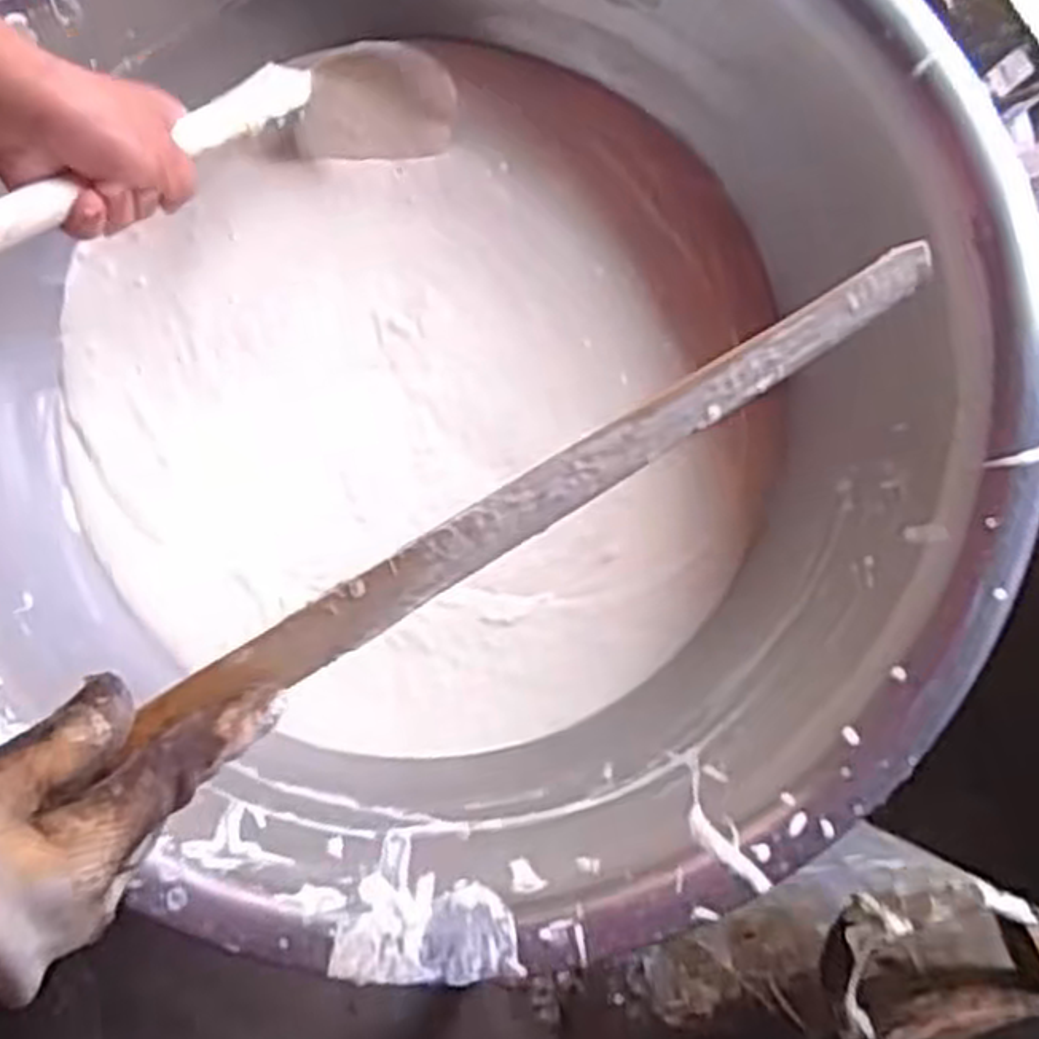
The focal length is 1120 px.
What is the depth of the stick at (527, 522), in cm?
42.8
